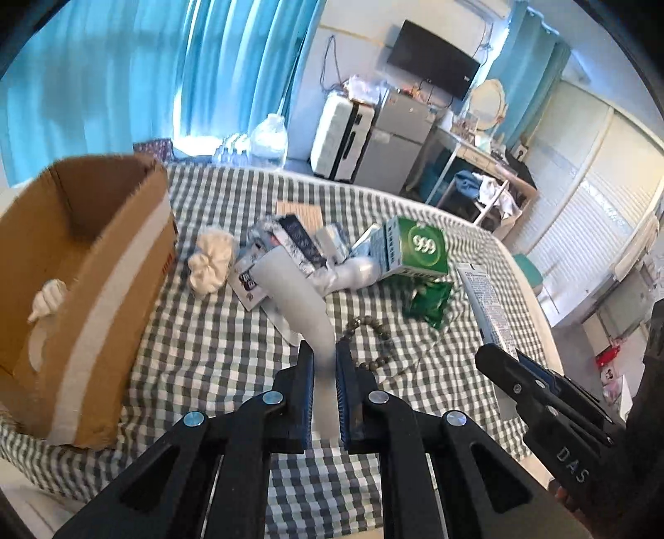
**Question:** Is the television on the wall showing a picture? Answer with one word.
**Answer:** No

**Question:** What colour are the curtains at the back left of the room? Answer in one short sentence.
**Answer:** The curtains are light blue.

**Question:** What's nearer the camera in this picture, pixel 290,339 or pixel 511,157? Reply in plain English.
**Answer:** In the comparison between pixel 290,339 and pixel 511,157, the closer to the camera is pixel 290,339.

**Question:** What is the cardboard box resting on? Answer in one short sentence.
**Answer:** The cardboard box is on a black and white checked cloth.

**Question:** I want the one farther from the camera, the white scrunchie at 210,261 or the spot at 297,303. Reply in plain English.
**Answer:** Comparing the white scrunchie at 210,261 with the spot at 297,303, the object at greater depth is the white scrunchie.

